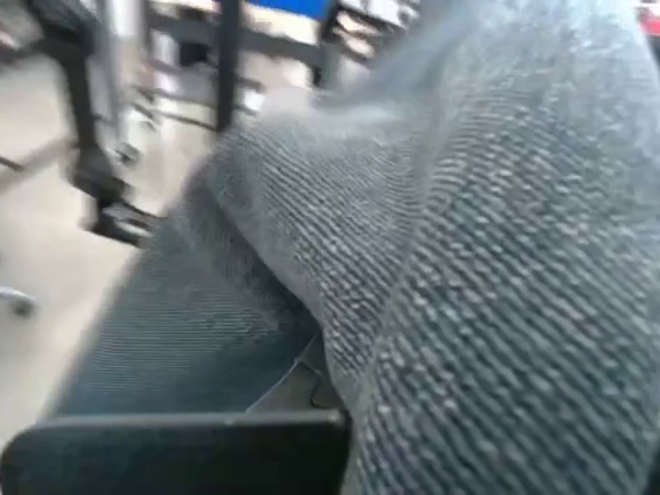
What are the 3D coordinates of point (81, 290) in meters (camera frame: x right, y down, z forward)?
(-1.020, 0.178, 1.791)

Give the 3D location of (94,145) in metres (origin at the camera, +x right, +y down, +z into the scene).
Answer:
(-0.425, -0.185, 0.786)

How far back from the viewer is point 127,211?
2.906 ft

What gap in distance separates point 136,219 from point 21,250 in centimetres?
138.7

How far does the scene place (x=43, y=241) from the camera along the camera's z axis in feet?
6.436

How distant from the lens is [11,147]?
239.3 cm

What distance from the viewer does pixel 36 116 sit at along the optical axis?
2.701 m

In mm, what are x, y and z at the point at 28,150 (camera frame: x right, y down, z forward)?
(-1677, -539, 2411)

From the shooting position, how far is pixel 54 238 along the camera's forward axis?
198.8 cm

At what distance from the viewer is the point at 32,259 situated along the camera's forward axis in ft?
6.147

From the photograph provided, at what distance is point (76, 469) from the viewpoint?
0.034 m

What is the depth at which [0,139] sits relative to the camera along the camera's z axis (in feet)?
8.015

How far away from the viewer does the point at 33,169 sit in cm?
233.5
